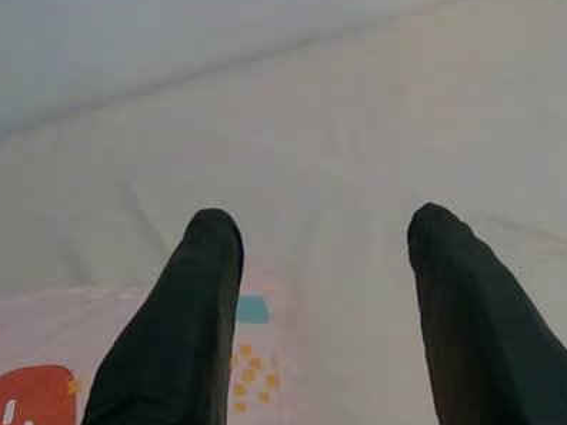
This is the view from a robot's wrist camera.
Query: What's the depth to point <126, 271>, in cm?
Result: 62.7 cm
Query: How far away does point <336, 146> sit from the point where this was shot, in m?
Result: 0.763 m
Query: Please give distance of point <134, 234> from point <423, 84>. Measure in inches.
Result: 18.5 in
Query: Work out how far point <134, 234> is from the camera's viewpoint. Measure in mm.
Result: 666 mm
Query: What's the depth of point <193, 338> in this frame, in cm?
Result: 7.2 cm
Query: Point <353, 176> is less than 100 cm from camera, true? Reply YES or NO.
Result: YES
